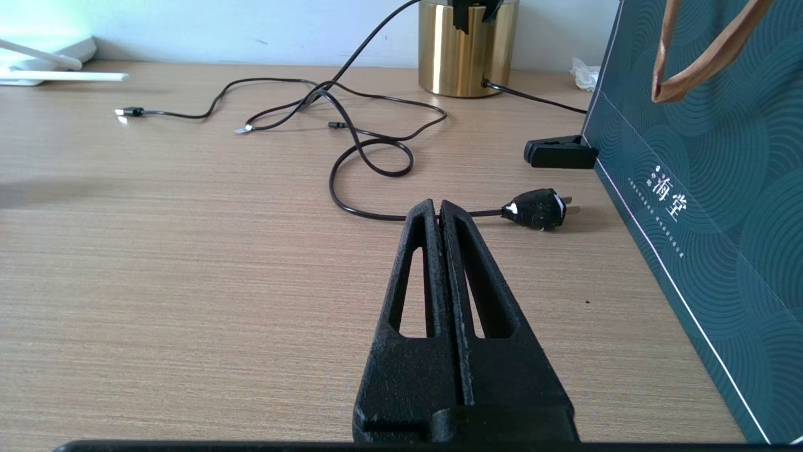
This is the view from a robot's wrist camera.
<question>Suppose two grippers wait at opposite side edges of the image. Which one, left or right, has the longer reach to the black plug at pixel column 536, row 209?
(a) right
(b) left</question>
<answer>(b) left</answer>
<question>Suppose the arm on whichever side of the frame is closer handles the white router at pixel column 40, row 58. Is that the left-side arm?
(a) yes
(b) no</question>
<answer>(a) yes</answer>
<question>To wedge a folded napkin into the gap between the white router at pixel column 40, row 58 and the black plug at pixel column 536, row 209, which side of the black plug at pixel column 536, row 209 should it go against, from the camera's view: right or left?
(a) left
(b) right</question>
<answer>(a) left</answer>
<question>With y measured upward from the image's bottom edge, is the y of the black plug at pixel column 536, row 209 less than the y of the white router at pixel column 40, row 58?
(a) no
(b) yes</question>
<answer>(b) yes</answer>
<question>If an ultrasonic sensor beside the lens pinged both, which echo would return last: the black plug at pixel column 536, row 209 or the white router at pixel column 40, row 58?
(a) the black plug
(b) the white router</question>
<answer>(b) the white router</answer>
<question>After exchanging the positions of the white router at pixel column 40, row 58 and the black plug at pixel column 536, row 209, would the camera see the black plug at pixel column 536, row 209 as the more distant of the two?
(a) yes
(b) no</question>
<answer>(a) yes</answer>
